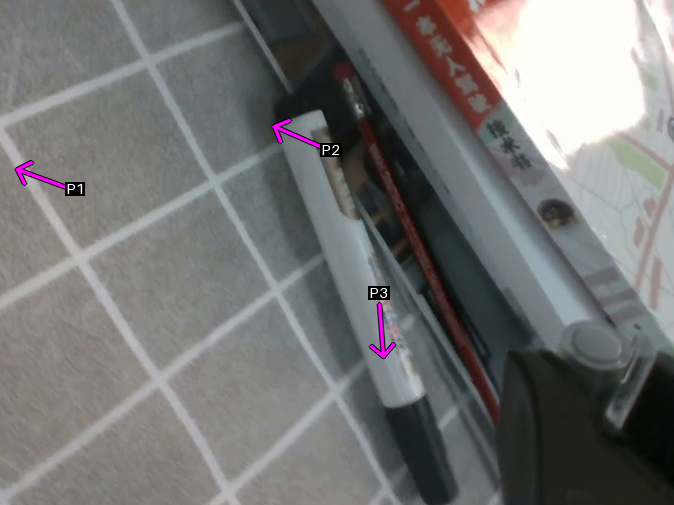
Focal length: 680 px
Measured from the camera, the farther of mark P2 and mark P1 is mark P2.
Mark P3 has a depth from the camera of 22.3 centimetres.
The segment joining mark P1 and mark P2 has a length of 8.0 centimetres.
